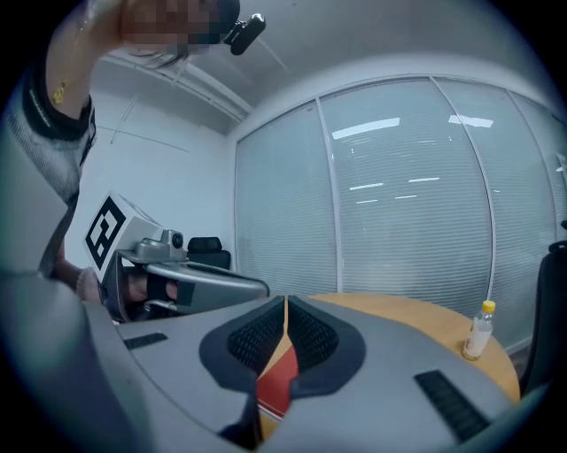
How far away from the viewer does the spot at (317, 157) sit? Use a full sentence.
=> The spot at (317, 157) is at a depth of 0.960 meters.
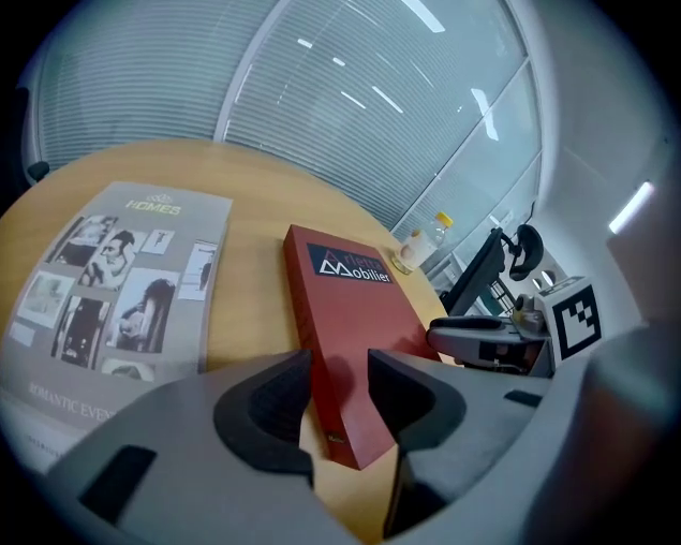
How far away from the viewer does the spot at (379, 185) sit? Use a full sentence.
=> The spot at (379, 185) is at a depth of 0.817 meters.
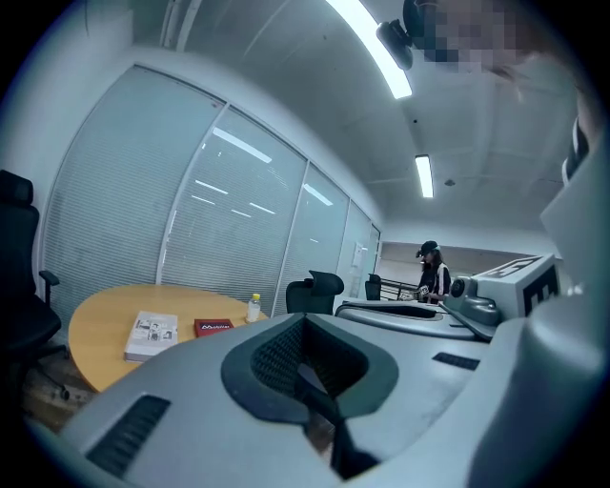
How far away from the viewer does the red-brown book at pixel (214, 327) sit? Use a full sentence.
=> The red-brown book at pixel (214, 327) is at a depth of 0.518 meters.
